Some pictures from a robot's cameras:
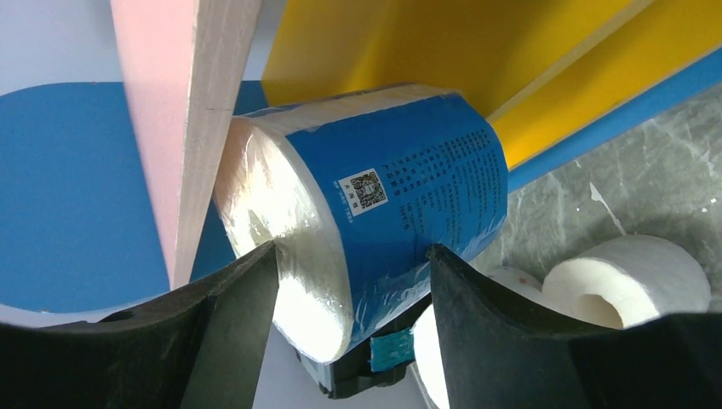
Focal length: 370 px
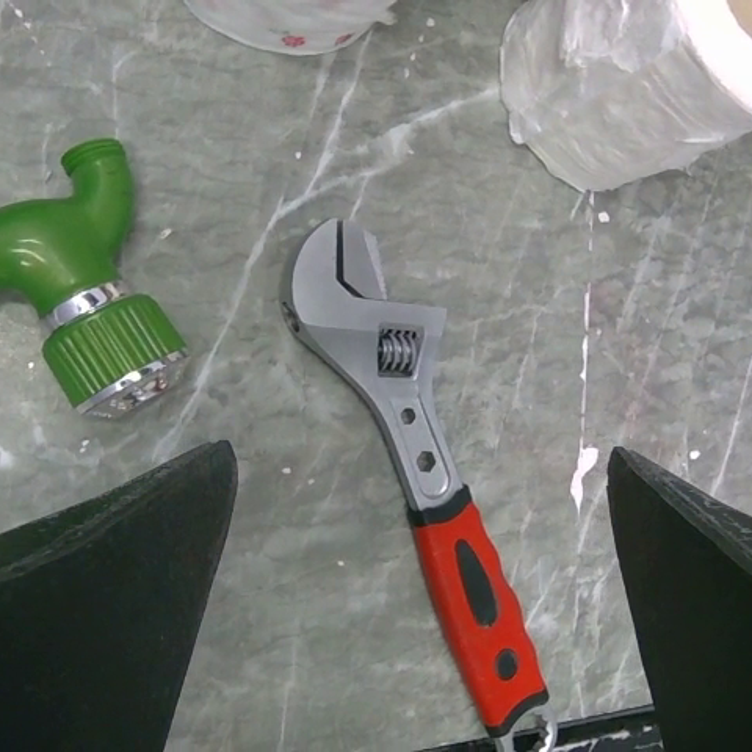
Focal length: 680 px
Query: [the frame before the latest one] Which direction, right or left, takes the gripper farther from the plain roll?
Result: left
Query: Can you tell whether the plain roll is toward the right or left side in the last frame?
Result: right
